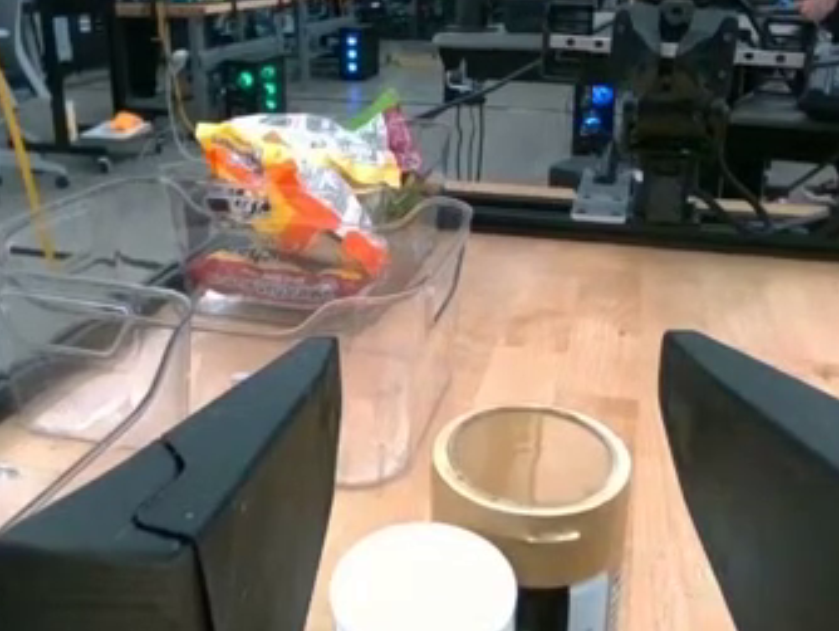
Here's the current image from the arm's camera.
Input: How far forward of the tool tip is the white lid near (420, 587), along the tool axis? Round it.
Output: 5 centimeters
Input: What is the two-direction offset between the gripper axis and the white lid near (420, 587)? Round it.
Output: 1 centimeter left, then 9 centimeters down
